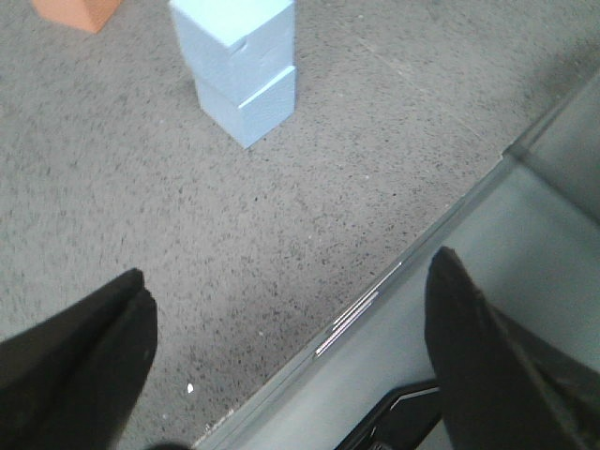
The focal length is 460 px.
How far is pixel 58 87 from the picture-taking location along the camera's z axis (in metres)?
0.413

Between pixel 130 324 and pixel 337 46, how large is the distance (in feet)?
1.341

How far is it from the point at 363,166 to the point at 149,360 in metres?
0.311

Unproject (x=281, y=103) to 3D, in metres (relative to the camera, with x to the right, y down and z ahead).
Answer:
(-0.016, -0.085, 0.387)

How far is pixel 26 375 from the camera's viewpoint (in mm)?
65

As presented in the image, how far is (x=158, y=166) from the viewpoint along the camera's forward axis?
383 millimetres

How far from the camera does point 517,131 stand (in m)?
0.418

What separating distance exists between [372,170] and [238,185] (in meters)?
0.114

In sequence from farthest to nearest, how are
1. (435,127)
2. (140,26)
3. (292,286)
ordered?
(140,26) > (435,127) > (292,286)

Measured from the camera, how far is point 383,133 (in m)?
0.410

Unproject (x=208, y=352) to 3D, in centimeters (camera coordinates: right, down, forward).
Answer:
(-6.4, 10.3, 31.9)

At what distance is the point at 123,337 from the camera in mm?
90

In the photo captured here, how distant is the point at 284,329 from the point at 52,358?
0.268 m

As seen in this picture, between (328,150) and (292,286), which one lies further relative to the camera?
(328,150)

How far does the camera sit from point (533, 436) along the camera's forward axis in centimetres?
7.0

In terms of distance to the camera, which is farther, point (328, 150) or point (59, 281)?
point (328, 150)

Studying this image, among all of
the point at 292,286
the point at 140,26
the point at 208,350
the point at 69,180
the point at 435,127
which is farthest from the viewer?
the point at 140,26

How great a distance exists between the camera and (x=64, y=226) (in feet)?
1.165

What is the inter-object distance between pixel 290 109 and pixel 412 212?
0.138m

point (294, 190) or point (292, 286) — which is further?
point (294, 190)

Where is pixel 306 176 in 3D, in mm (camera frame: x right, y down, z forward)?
(4, -23, 386)

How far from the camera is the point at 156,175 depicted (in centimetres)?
37.9

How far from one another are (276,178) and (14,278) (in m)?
0.207
